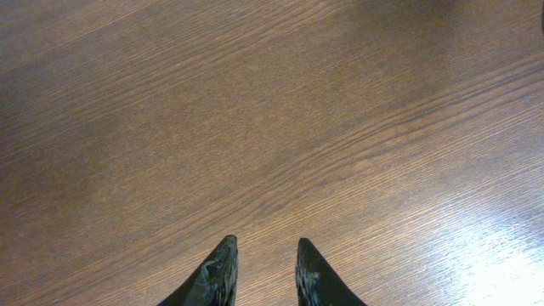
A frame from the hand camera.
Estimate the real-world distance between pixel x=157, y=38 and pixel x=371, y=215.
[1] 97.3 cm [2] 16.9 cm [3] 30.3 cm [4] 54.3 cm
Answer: [3] 30.3 cm
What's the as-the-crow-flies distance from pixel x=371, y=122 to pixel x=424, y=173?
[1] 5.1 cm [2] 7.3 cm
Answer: [2] 7.3 cm
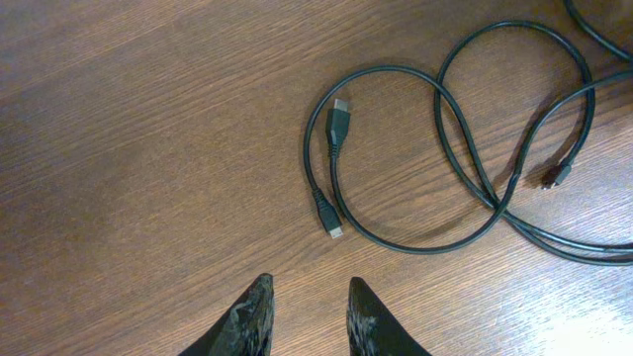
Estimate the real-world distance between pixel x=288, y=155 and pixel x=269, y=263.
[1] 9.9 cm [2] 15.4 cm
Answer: [1] 9.9 cm
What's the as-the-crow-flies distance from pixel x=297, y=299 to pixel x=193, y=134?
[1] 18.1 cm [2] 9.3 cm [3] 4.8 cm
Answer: [1] 18.1 cm
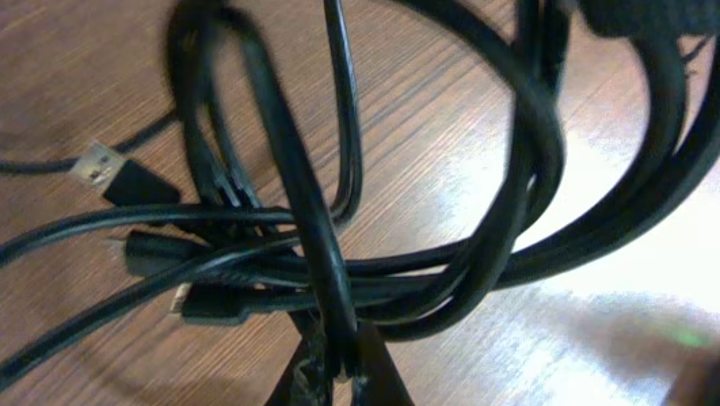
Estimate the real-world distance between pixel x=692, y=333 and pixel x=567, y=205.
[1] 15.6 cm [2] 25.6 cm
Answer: [1] 15.6 cm
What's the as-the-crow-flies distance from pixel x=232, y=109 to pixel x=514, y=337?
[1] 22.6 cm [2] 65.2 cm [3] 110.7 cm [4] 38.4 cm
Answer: [1] 22.6 cm
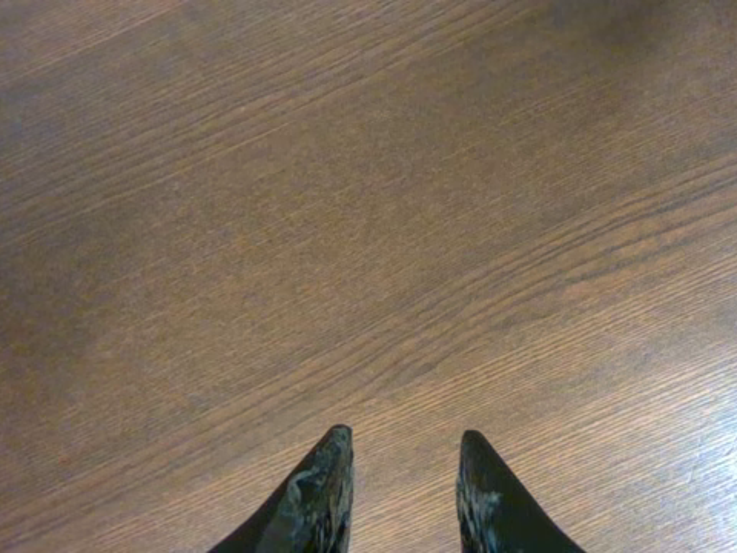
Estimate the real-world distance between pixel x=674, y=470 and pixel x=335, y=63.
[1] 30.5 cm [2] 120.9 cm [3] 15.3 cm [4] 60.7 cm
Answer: [1] 30.5 cm
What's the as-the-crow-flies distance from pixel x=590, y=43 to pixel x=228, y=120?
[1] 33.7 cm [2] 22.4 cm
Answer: [2] 22.4 cm
